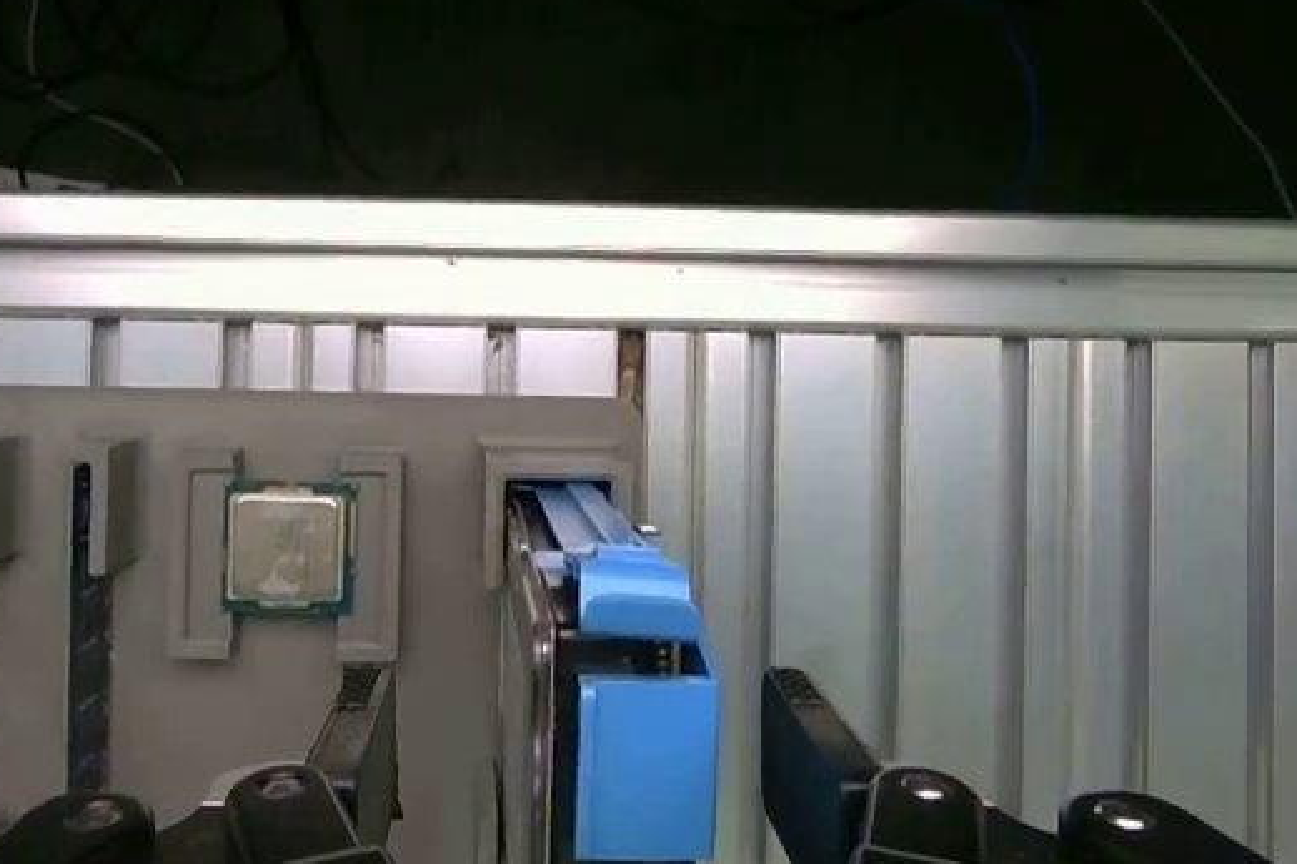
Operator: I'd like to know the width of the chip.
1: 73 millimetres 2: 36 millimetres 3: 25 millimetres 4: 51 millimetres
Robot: 2
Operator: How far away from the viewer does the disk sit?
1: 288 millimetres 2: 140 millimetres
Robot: 2
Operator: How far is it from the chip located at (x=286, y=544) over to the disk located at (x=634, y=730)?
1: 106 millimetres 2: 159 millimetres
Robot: 2
